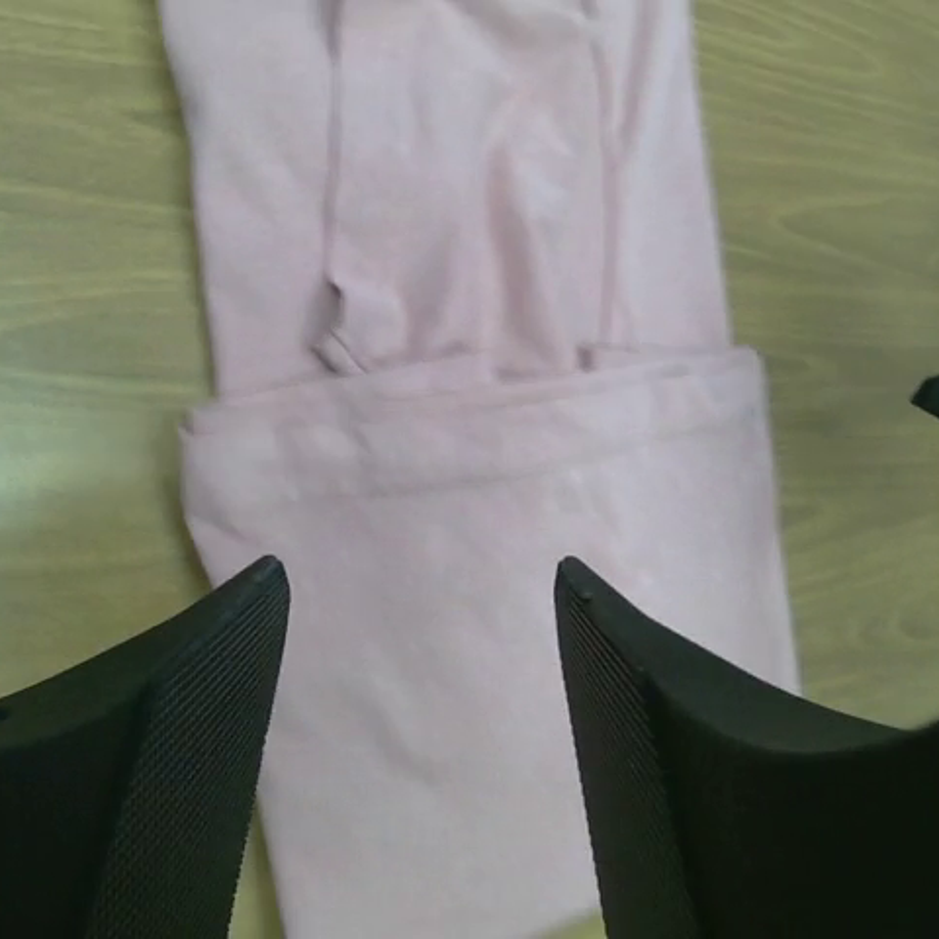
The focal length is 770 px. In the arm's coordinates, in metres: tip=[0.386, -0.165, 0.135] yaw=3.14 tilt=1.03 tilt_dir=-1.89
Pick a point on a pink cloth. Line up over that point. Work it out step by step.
Pink cloth: at (486, 380)
Going straight down, the gripper lands at: (264, 559)
Error right in the picture ≈ 0.084 m
Error up in the picture ≈ 0.067 m
Picture right, in the arm's axes = (cos(yaw), sin(yaw)) = (cos(3.14), sin(3.14)) = (-1.000, 0.002)
Picture up, in the arm's axes = (-sin(yaw), cos(yaw)) = (-0.002, -1.000)
Move = error right × picture right + error up × picture up = 0.084 × (-1.000, 0.002) + 0.067 × (-0.002, -1.000) = (-0.084, -0.067) m
New position = tip + move = (0.386, -0.165) + (-0.084, -0.067) = (0.302, -0.232) m
Length of the move = √((-0.084)² + (-0.067)²) = 0.107 m
Lined up before the move (within 0.02 m)? 0.107 ≥ 0.02, so no
